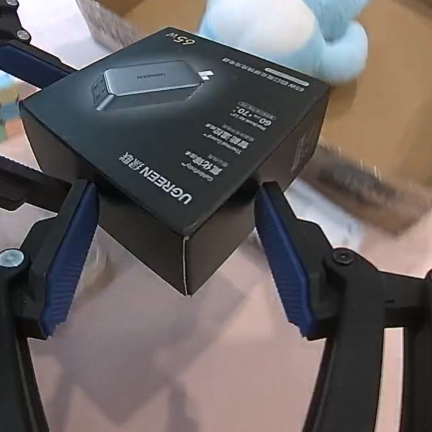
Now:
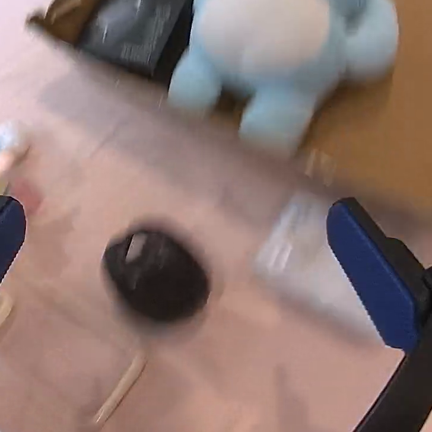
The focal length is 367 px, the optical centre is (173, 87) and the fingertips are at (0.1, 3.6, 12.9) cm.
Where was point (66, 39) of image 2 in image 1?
[97, 5]
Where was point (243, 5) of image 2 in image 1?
[251, 2]
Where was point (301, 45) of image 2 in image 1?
[288, 37]
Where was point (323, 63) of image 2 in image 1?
[303, 54]
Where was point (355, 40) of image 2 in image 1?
[330, 50]
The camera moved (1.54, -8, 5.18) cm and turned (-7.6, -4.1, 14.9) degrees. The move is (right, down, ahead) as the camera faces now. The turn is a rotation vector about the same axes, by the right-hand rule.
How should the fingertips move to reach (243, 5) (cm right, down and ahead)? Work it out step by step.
Match in image 1: (251, 2)
Lens distortion: small
Corrected for the turn = (251, 2) rotated by (7.6, 4.1, -14.9) degrees = (250, -75)
Shift in y = -75 − 5 = -80 px
Pixels from centre = -75 − 87 = -162 px
Depth = (focal length × move down − pixels from centre × move ahead) / shift = (367 × (-8) − (-162) × 5.18) / (-80) = (-2936 − (-839.16)) / (-80) = -2096.84 / (-80) = 26.2 cm
Right of the camera ≈ 5.1 cm
Down from the camera ≈ -6.0 cm
Offset = (right, down, depth) − fingertips = (5.1, -6.0, 26.2) − (0.1, 3.6, 12.9) = (5.0, -9.6, 13.3) cm
Between the fingers? no
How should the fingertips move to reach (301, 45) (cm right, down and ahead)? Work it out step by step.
Match in image 1: (288, 37)
Lens distortion: small
Corrected for the turn = (288, 37) rotated by (7.6, 4.1, -14.9) degrees = (297, -49)
Shift in y = -49 − 45 = -94 px
Pixels from centre = -49 − 87 = -136 px
Depth = (focal length × move down − pixels from centre × move ahead) / shift = (367 × (-8) − (-136) × 5.18) / (-94) = (-2936 − (-704.48)) / (-94) = -2231.52 / (-94) = 23.7 cm
Right of the camera ≈ 8.7 cm
Down from the camera ≈ -2.8 cm
Offset = (right, down, depth) − fingertips = (8.7, -2.8, 23.7) − (0.1, 3.6, 12.9) = (8.6, -6.4, 10.8) cm
Between the fingers? no
